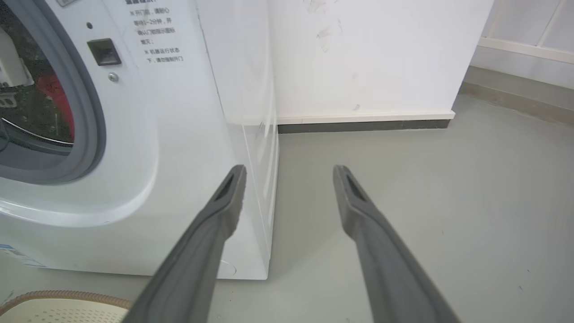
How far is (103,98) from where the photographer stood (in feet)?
0.727

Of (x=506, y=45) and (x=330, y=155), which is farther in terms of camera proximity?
(x=506, y=45)

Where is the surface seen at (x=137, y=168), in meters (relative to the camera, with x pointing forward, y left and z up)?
(0.283, 0.192, -0.013)

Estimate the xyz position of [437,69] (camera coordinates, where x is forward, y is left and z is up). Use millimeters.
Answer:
(734, -514, 302)

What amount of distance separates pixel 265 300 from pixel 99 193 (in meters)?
0.367

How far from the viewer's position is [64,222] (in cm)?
35.0

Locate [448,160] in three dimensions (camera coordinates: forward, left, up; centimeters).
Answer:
(74.3, -55.6, -0.6)

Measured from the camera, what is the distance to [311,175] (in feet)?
2.421

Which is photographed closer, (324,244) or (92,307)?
(92,307)

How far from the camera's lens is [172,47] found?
0.169m

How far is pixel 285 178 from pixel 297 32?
0.469 m

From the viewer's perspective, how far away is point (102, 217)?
341mm

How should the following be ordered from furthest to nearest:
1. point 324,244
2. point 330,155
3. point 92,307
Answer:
1. point 330,155
2. point 324,244
3. point 92,307

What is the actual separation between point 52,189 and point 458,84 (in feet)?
3.618

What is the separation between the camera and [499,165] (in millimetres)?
704

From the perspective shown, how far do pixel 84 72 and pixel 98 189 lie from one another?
0.190 metres

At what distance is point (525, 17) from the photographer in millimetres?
922

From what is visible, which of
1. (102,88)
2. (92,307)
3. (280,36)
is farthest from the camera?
(280,36)

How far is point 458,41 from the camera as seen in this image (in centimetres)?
67.5

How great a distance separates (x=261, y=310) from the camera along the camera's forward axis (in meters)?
0.443

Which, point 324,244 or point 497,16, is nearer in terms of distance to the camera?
point 324,244

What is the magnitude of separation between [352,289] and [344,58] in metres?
0.674

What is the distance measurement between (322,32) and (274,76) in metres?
0.212
